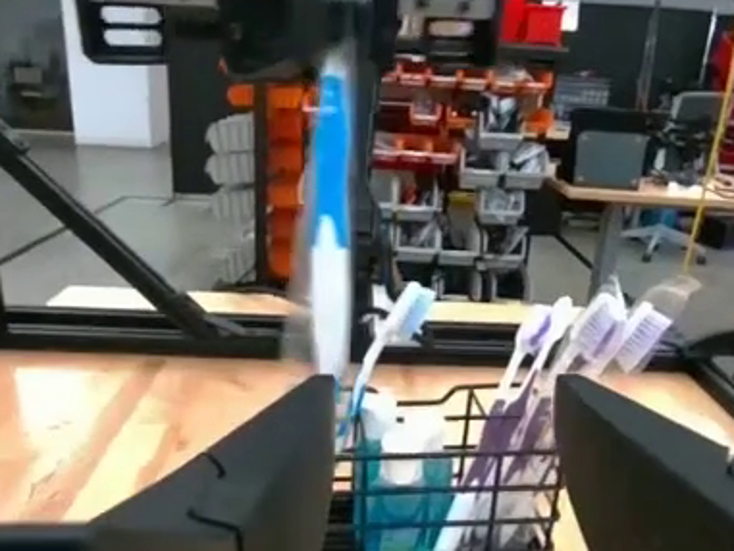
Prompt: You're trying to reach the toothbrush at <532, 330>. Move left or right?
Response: Right.

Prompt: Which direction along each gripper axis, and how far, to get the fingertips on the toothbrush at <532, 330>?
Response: 8.0 cm to the right, 10.2 cm down, 25.6 cm forward.

